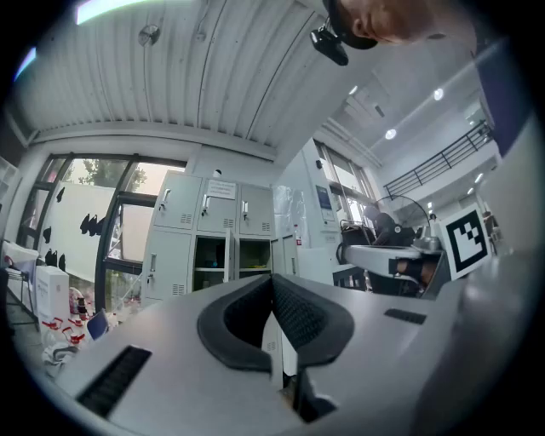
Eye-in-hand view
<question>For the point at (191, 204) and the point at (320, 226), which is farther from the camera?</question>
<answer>The point at (320, 226).</answer>
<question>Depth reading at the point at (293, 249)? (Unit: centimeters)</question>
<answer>77.7 cm.</answer>
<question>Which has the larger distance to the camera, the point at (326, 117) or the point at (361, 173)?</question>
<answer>The point at (361, 173).</answer>
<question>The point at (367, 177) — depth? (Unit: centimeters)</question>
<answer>482.9 cm.</answer>
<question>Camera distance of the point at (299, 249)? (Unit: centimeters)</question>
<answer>98.8 cm.</answer>
